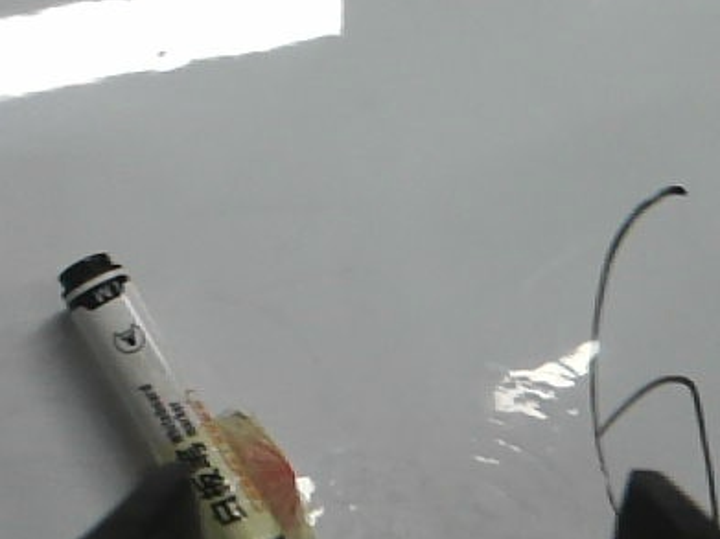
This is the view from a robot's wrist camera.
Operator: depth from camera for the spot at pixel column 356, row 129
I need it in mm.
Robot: 268 millimetres
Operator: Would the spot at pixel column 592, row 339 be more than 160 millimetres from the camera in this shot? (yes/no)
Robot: yes
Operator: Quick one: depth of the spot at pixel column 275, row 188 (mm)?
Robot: 255 millimetres
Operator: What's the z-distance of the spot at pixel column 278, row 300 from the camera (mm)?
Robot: 248 millimetres
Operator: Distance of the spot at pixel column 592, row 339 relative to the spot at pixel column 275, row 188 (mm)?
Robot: 110 millimetres
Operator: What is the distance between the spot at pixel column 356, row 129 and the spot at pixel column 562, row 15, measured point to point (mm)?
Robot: 91 millimetres
